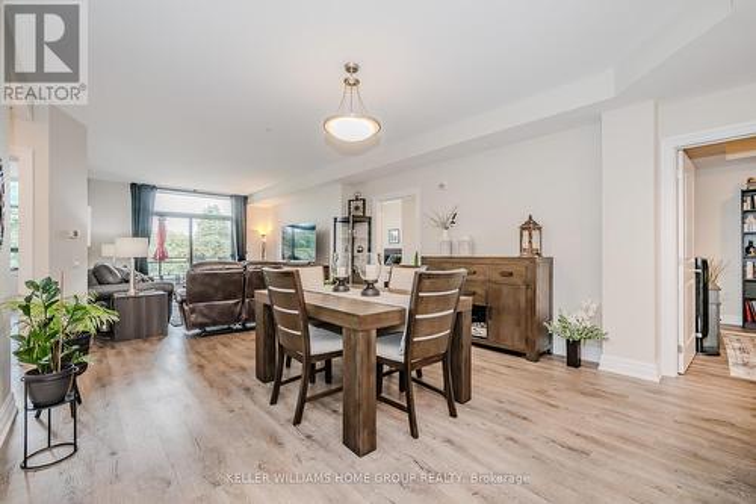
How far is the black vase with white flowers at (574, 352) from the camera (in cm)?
329.5
